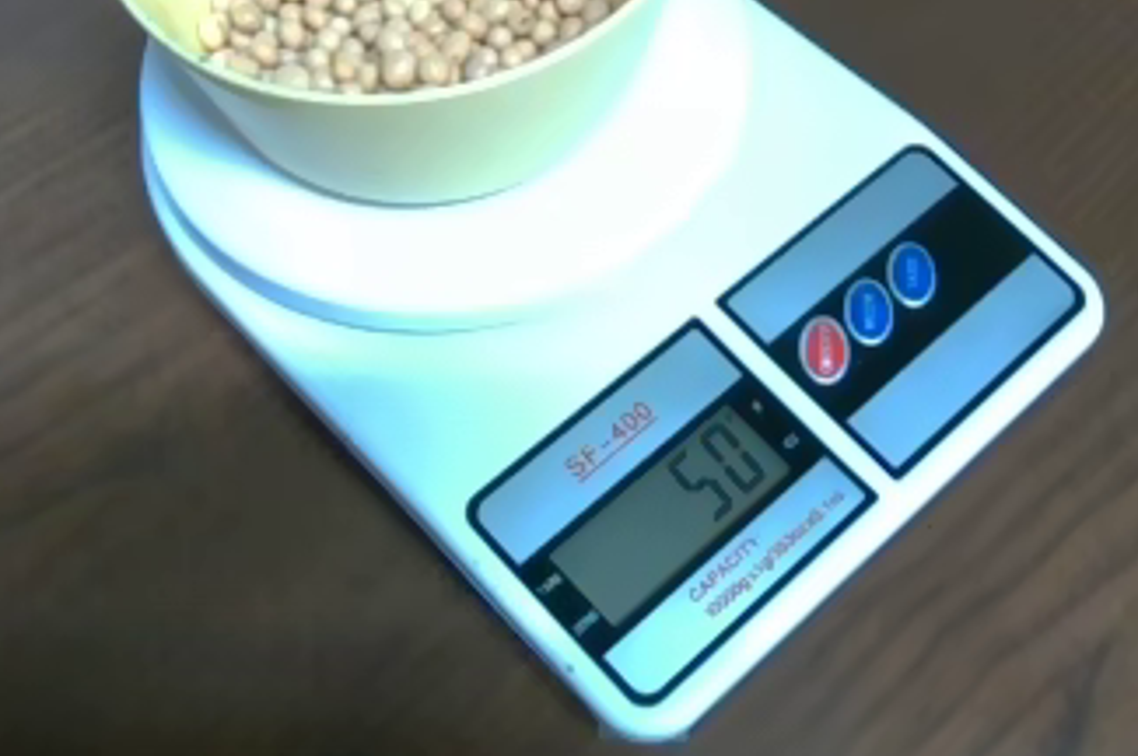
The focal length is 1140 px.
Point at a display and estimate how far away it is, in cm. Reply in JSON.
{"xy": [723, 467], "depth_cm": 23.6}
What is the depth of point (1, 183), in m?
0.293
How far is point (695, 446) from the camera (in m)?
0.237
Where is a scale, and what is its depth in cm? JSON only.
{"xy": [660, 362], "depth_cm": 24.3}
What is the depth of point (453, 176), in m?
0.224
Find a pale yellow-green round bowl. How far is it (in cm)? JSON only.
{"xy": [425, 145], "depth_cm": 21.2}
